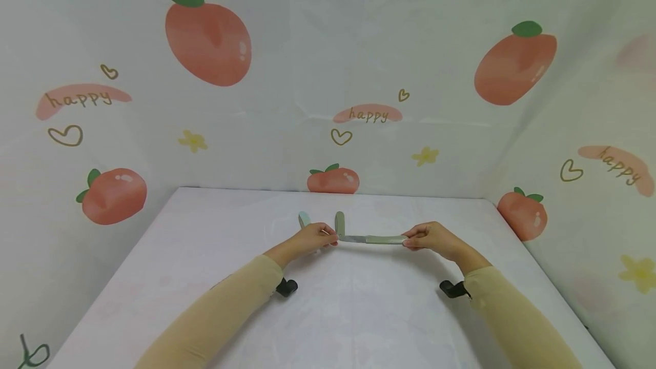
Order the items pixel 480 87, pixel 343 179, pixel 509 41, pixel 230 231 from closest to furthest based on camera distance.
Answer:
pixel 509 41
pixel 480 87
pixel 230 231
pixel 343 179

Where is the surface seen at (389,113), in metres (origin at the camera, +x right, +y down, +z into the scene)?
(0.136, -0.186, 0.562)

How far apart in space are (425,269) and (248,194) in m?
0.534

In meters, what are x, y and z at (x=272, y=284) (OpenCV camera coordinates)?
(-0.109, 0.205, 0.441)

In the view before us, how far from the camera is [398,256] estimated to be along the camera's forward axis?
0.587 meters

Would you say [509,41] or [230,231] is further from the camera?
[230,231]

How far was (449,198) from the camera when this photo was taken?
0.767m

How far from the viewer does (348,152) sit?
64.0cm

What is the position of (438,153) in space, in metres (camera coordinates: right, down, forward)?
(0.289, -0.094, 0.646)

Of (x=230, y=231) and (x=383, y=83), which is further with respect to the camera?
(x=230, y=231)

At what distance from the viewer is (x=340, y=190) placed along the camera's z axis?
29.40 inches

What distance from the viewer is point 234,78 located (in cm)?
49.9

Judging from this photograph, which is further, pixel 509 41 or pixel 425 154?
pixel 425 154

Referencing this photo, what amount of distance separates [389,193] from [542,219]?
39.1cm

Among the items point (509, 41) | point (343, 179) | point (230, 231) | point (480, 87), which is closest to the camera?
point (509, 41)

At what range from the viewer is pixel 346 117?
558mm

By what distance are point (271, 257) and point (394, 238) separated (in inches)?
11.45

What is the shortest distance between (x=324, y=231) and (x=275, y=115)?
326 mm

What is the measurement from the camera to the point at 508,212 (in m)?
0.707

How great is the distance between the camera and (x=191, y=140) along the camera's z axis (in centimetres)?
61.5

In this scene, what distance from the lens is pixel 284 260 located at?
1.525 ft

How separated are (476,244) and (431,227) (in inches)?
7.66

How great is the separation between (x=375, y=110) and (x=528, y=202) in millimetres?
506
